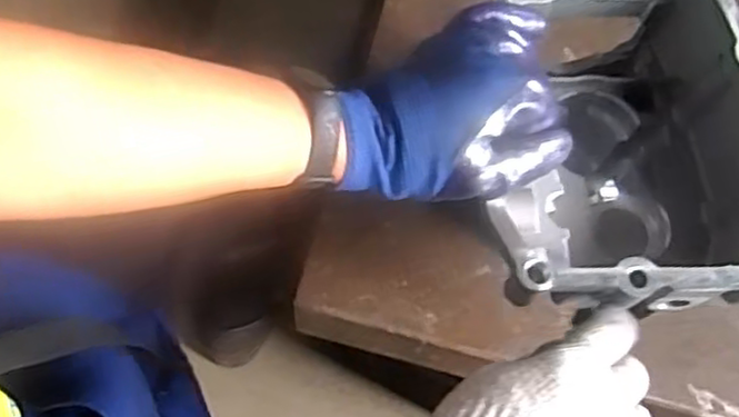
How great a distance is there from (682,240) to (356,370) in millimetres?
554

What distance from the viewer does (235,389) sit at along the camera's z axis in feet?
3.170

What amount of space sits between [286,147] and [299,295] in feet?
0.814

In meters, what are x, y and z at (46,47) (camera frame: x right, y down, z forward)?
(-0.136, -0.067, 0.313)

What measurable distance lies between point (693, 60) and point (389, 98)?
24.8 cm

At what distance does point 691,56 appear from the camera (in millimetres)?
533

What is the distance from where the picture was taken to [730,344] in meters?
0.615

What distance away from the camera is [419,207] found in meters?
0.634

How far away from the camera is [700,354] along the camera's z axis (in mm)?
608

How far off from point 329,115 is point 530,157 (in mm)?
115

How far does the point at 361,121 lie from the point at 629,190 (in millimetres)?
222

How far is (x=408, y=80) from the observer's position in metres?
0.423

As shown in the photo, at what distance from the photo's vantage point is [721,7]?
1.618 ft

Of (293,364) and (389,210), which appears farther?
(293,364)

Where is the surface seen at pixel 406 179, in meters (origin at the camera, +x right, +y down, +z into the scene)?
(0.020, -0.016, 0.416)

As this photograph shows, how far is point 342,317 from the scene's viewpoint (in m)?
0.601

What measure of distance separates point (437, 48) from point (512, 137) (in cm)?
6.9

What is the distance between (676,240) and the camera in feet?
1.638

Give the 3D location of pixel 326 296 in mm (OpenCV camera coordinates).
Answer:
(-35, 71, 601)
